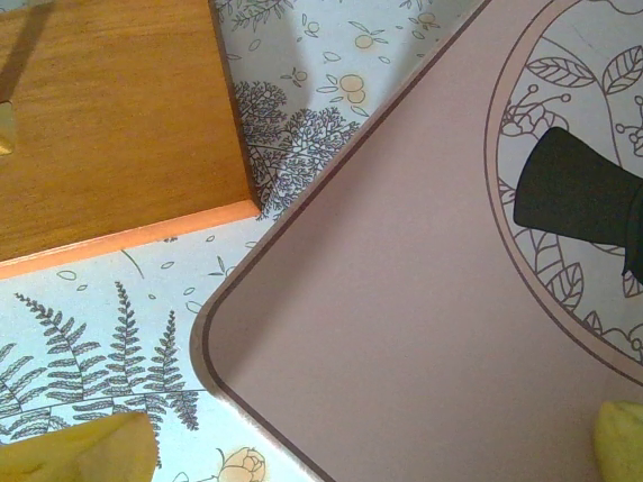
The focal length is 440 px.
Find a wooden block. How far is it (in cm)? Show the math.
Location: (128, 156)
Edges: (17, 141), (228, 91)
Size in pixels = √((228 - 17)² + (141 - 91)²) = 217 px
Physical size ≈ 9.2 cm
Distance from the camera = focal length × physical size / size in pixels = 440 × 9.2 / 217 = 18.7 cm
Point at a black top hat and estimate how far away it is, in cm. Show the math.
Location: (573, 193)
Edges: (522, 173), (637, 211)
Size in pixels = √((637 - 522)² + (211 - 173)²) = 121 px
Physical size ≈ 2.9 cm
Distance from the camera = focal length × physical size / size in pixels = 440 × 2.9 / 121 = 10.5 cm
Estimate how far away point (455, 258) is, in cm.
10.2
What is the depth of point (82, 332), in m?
0.18
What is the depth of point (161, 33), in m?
0.20
